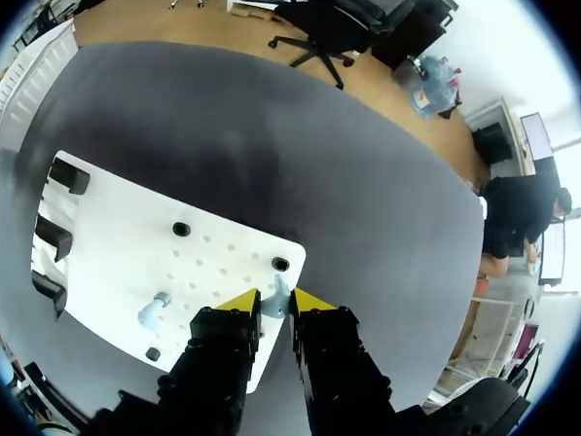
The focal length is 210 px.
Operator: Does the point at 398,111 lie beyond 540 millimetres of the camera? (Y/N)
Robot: Y
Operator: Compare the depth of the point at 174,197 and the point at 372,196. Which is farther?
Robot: point at 372,196
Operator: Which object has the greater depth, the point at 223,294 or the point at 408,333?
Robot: point at 408,333
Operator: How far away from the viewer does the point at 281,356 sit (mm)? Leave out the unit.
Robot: 160
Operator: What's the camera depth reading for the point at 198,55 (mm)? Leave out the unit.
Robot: 166
